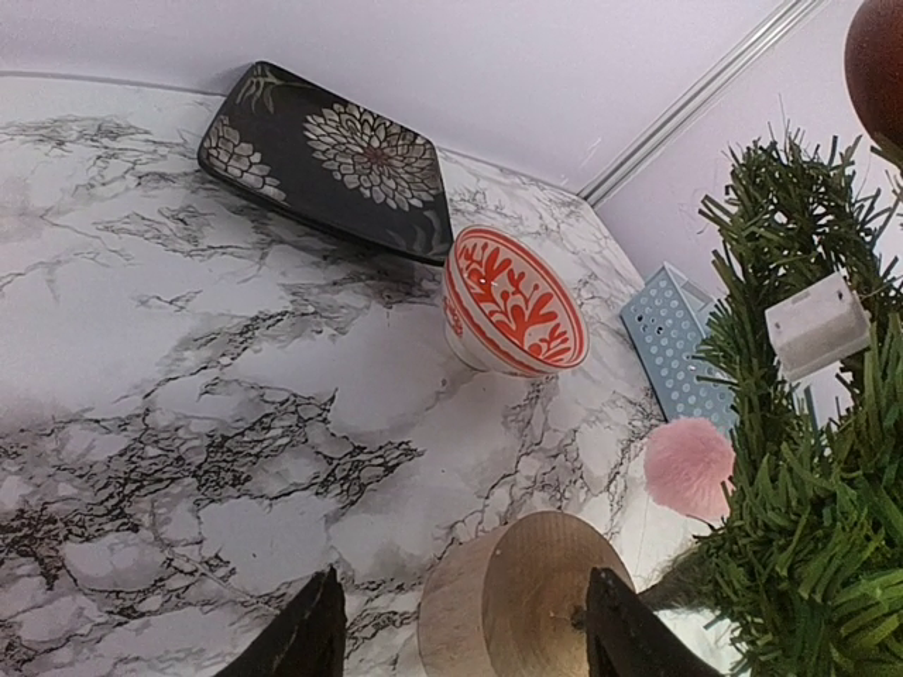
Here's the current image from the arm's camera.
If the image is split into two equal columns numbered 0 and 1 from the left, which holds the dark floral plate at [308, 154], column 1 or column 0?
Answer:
column 0
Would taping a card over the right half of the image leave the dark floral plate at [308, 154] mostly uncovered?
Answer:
yes
